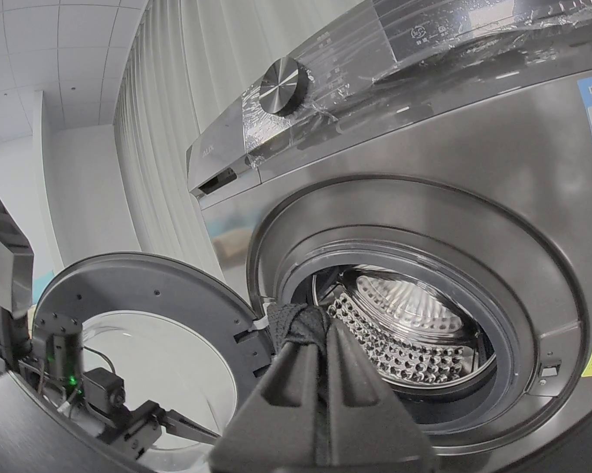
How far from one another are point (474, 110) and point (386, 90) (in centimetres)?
6.8

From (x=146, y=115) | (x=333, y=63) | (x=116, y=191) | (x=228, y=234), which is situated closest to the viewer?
(x=333, y=63)

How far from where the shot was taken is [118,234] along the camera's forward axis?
3.180m

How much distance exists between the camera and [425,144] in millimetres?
144

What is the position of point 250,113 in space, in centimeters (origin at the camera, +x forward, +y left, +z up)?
(25.1, 5.9, 15.1)

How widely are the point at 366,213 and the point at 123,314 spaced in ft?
1.252

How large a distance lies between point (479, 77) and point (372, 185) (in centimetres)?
12.3

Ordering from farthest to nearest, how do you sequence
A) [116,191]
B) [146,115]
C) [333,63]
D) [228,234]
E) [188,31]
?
[116,191], [146,115], [188,31], [228,234], [333,63]

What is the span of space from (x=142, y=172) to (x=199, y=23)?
1.845 m

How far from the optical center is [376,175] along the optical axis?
18.1cm

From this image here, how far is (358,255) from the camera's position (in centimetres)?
22.6

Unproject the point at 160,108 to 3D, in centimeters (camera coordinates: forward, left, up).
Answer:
(141.4, 107.0, 93.6)

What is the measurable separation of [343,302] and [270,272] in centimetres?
34.2

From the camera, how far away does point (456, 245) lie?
164mm

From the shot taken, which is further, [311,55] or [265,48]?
[265,48]

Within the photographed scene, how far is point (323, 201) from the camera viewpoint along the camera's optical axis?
0.772ft

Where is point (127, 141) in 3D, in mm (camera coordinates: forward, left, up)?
(2479, 2309, 1184)

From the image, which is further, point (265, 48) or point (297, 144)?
point (265, 48)

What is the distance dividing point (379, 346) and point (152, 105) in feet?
7.283

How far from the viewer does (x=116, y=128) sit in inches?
119.74

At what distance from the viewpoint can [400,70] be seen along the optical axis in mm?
125

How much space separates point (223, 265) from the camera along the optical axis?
44.6 cm
